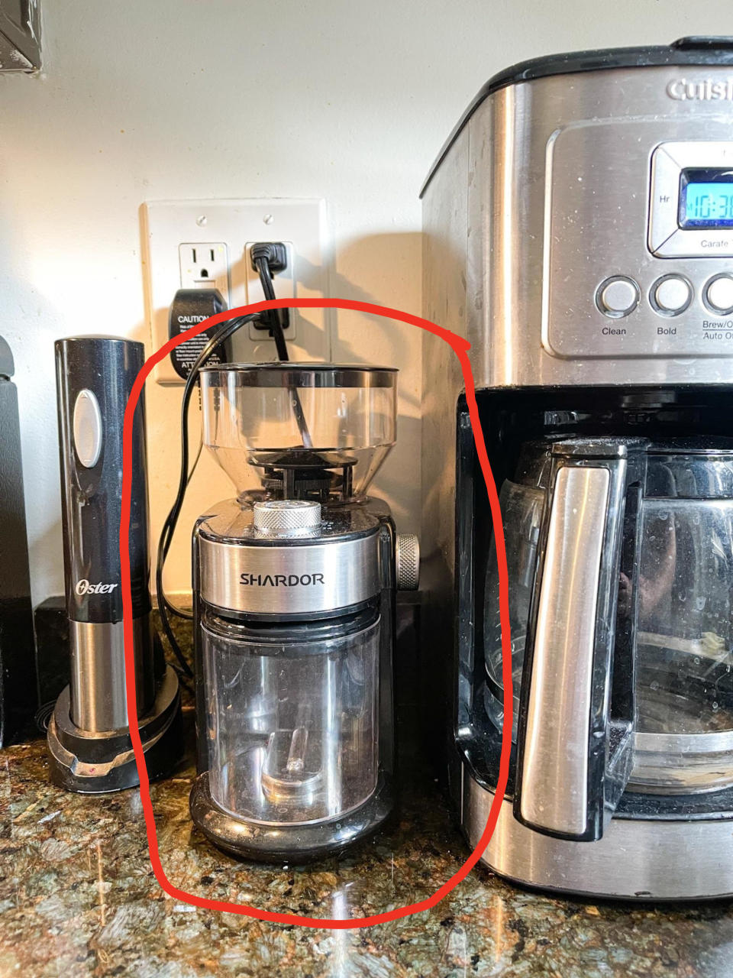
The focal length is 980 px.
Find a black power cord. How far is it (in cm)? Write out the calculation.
Location: (220, 338)
Opposite edges: (176, 670), (279, 241)
Apparent size = √((279 − 176)² + (670 − 241)²) = 441 px
Real size ≈ 27.6 cm
Depth = focal length × real size ÷ apparent size = 980 × 27.6 ÷ 441 = 61.3 cm
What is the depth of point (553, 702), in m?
0.407
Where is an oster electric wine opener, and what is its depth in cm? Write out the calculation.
Location: (98, 579)
Opposite edges: (95, 336), (114, 790)
Apparent size = √((114 − 95)² + (790 − 336)²) = 454 px
Real size ≈ 24.6 cm
Depth = focal length × real size ÷ apparent size = 980 × 24.6 ÷ 454 = 53.1 cm
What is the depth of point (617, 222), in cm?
41.4
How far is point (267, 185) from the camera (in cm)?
63.5
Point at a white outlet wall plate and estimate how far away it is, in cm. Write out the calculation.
Location: (240, 275)
Opposite edges: (143, 240), (328, 293)
Apparent size = √((328 − 143)² + (293 − 240)²) = 192 px
Real size ≈ 12.5 cm
Depth = focal length × real size ÷ apparent size = 980 × 12.5 ÷ 192 = 63.8 cm
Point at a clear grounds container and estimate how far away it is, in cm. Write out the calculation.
Location: (292, 716)
Opposite edges: (283, 825), (297, 624)
Apparent size = √((297 − 283)² + (825 − 624)²) = 201 px
Real size ≈ 10.4 cm
Depth = focal length × real size ÷ apparent size = 980 × 10.4 ÷ 201 = 50.7 cm
